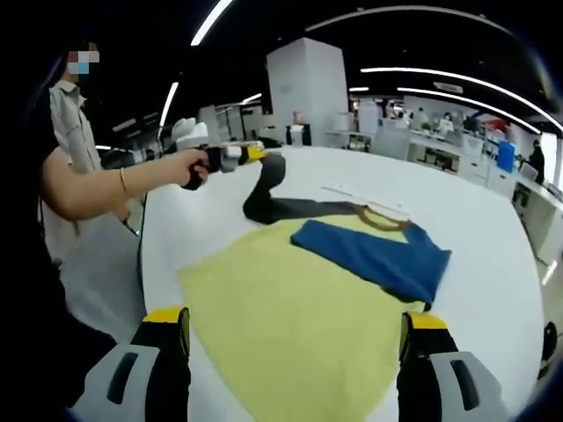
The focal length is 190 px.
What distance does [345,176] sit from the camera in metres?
0.671

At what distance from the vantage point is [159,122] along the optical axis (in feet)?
12.252

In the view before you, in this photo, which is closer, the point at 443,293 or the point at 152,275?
the point at 443,293

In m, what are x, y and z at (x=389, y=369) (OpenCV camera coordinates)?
(0.109, 0.161, 0.140)

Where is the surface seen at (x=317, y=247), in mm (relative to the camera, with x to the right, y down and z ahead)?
(47, 40, 338)

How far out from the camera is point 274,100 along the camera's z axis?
291.1cm

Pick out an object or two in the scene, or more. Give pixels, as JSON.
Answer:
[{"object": "white table", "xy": [493, 237]}]

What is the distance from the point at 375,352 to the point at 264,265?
0.737ft

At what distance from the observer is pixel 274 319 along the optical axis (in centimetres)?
22.6

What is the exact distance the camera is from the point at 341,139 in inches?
114.07

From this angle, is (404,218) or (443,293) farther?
(404,218)

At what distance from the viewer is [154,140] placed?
3864 mm

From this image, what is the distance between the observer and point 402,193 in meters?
0.505

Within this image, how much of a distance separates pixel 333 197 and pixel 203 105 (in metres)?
5.875

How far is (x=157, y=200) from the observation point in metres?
0.756

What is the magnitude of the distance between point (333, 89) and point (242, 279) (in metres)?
3.516

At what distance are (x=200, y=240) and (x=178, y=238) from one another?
0.269ft

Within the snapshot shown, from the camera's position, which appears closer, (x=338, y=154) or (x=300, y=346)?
(x=300, y=346)
